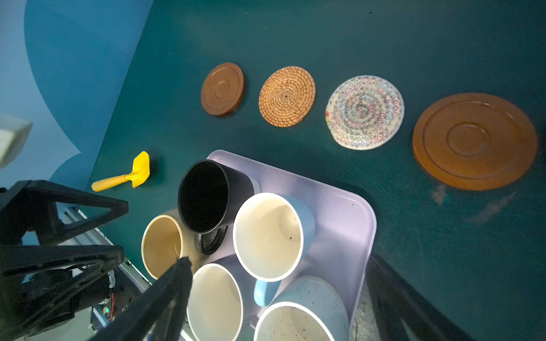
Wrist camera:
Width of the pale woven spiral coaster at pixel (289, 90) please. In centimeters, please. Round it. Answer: 11 centimeters.
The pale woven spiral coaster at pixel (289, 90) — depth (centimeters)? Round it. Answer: 34 centimeters.
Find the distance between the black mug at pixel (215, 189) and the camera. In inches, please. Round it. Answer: 12 inches.
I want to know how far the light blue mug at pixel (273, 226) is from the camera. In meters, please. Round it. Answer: 0.29 meters.
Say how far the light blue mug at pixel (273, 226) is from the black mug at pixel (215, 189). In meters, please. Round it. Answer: 0.11 meters.
